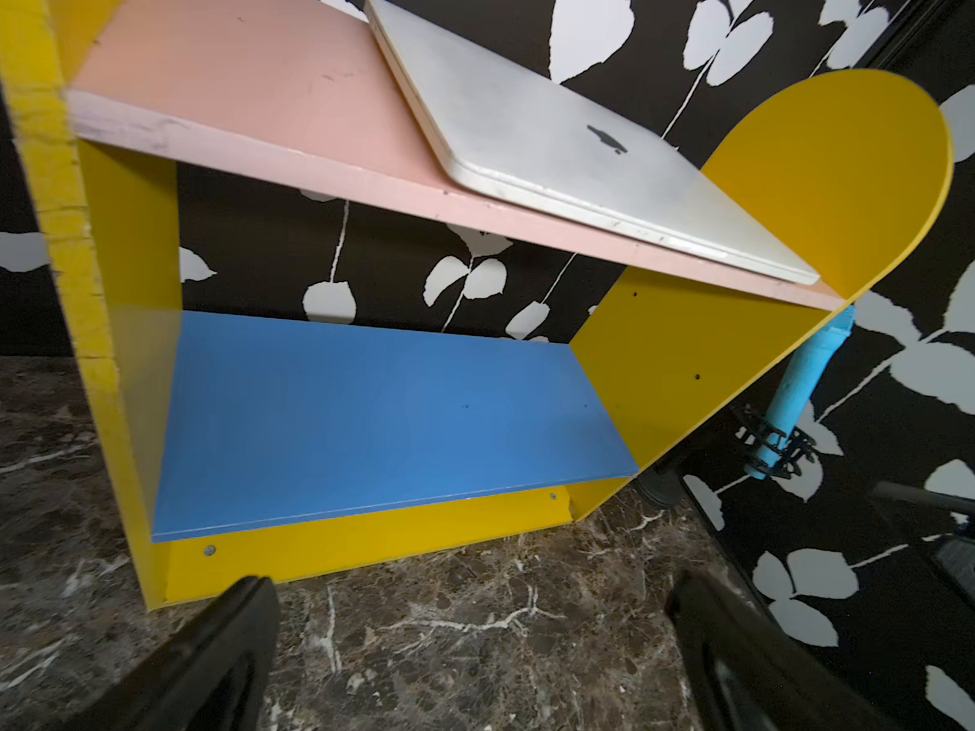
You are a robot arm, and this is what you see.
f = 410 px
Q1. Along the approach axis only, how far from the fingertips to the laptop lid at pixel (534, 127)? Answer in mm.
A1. 185 mm.

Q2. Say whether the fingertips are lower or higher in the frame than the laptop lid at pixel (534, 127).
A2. Lower.

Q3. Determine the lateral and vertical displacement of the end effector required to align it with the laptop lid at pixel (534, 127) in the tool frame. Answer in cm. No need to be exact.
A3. Right: 3 cm; up: 9 cm.

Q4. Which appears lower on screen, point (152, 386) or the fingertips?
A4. The fingertips.

